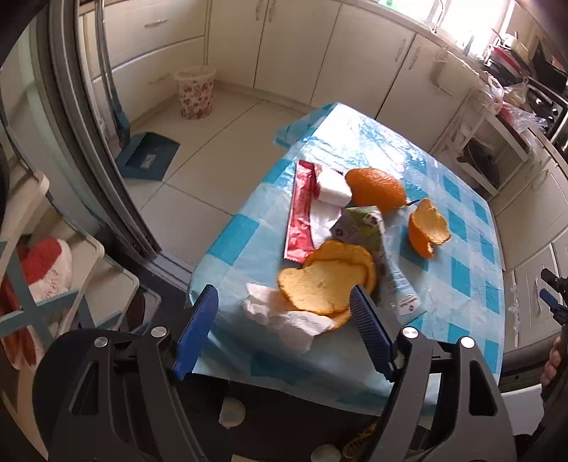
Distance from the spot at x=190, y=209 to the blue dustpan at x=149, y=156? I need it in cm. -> 37.2 centimetres.
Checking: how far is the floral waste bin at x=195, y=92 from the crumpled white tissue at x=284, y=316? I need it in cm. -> 112.3 centimetres.
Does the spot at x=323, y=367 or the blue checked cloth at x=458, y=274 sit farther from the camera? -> The blue checked cloth at x=458, y=274.
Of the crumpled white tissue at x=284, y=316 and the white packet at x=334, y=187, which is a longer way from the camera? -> The white packet.
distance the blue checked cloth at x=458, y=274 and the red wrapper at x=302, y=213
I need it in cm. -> 26.8 centimetres.
